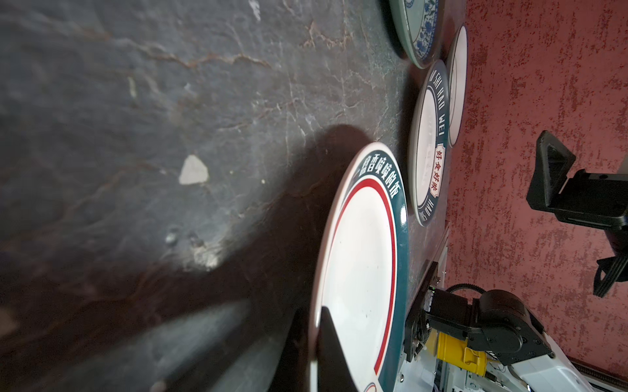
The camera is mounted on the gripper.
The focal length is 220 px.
Query: The spot at pixel (208, 67) is how far from the camera? Answer in millimeters. Just the number.
Result: 70
Query: what is distance of the spot at pixel (103, 354) to the camera
Answer in millimeters. Just the number.
Result: 57
Query: How distant is the spot at pixel (498, 341) from the spot at pixel (103, 354)? Answer in millimeters. Just the number.
Result: 406
Query: Pick the farther one: the spot at pixel (384, 69) or the spot at pixel (498, 341).
Result: spot at pixel (498, 341)
Query: Find out if the spot at pixel (457, 303) is farther than 200 millimeters from the camera
Reply YES or NO.
Result: YES
